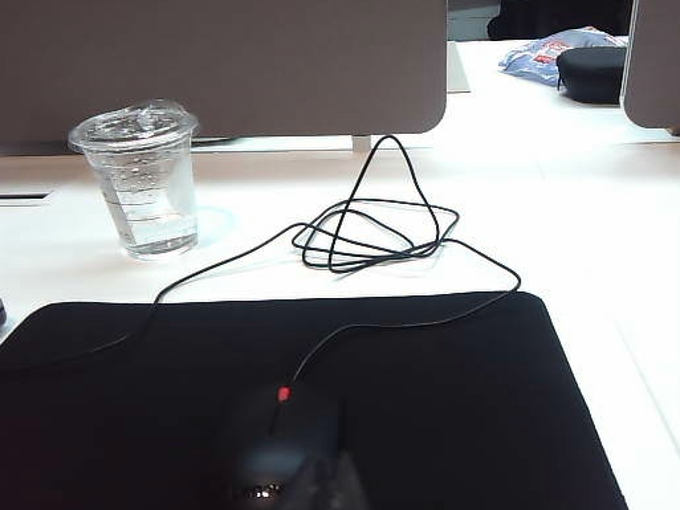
If two balls were rolled at equal speed straight from the camera, one to the black mouse and one to the cup, which object would be hit first, the cup or the black mouse?
[a] the black mouse [b] the cup
[a]
Copying the photo's arrangement of the cup and the black mouse onto a shelf, which side would the black mouse occupy, right or left?
[a] left [b] right
[b]
If the gripper's lateral error is its position minus the cup's, with leftward positive in the camera view, is that error negative or positive?
[a] negative [b] positive
[a]
Is `depth(the black mouse) - depth(the cup)` negative or positive?
[a] positive [b] negative
[b]
If rows were numbered upward starting from the bottom edge, which of the cup or the black mouse would be in a lower-numbered row?
[a] the black mouse [b] the cup
[a]
To push the black mouse toward the gripper, which side of it should your hand go on, left or right, as seen from the camera?
[a] right [b] left
[b]
